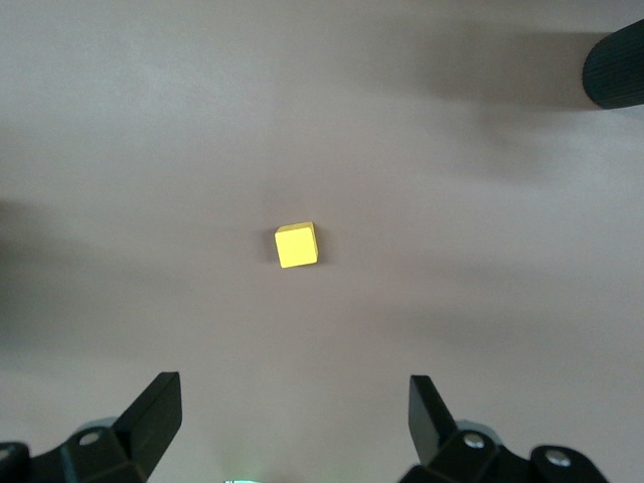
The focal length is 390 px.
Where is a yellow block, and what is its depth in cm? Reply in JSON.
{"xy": [296, 242], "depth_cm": 51.9}
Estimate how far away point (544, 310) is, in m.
0.588
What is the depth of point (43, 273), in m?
0.584
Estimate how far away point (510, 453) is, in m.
0.106
